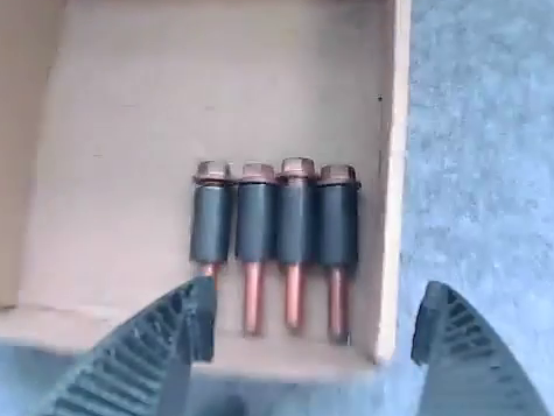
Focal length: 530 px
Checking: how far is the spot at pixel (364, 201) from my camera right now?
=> 24.0 centimetres
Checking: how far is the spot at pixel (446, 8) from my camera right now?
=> 25.5 centimetres
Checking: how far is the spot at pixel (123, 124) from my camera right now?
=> 27.0 centimetres
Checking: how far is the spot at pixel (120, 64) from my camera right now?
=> 27.6 centimetres
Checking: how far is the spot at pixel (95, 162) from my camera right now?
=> 26.9 centimetres
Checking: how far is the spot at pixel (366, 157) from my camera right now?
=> 24.5 centimetres
